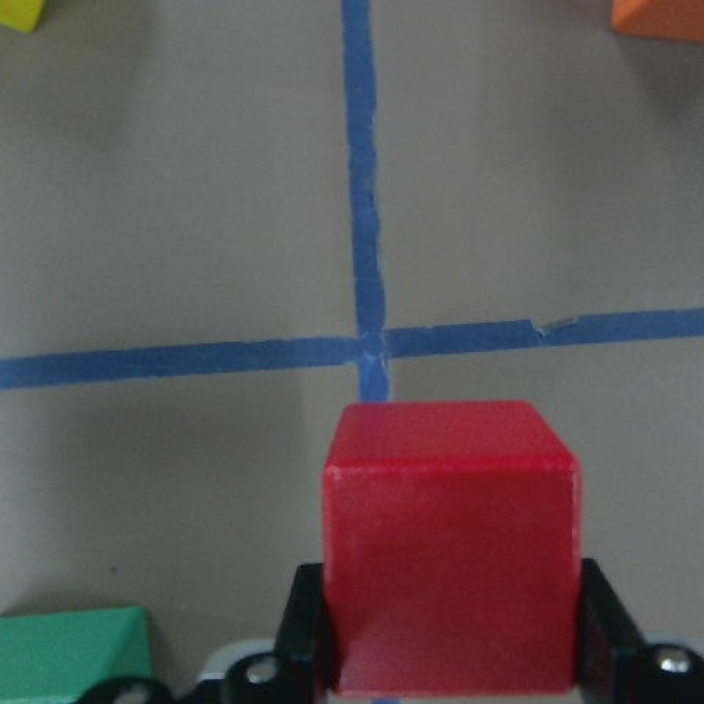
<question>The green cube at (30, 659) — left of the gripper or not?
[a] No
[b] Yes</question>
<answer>b</answer>
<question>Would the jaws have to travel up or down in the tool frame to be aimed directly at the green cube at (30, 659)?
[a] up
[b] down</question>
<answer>b</answer>
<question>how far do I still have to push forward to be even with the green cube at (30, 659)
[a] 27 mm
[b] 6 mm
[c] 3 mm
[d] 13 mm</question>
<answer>a</answer>
